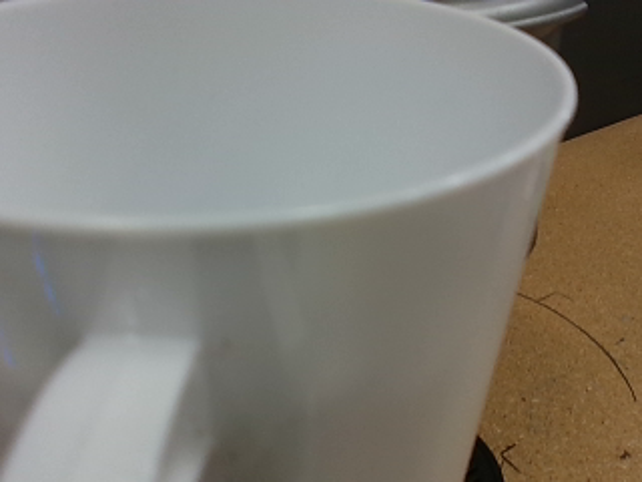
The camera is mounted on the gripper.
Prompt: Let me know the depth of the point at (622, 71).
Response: 852 millimeters.

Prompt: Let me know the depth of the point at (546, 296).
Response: 547 millimeters.

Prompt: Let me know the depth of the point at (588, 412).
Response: 428 millimeters.

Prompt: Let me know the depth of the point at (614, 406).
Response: 431 millimeters.

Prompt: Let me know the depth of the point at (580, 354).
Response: 480 millimeters.

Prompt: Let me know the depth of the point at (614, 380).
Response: 454 millimeters.

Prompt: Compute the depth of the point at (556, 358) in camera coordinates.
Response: 477 millimeters.

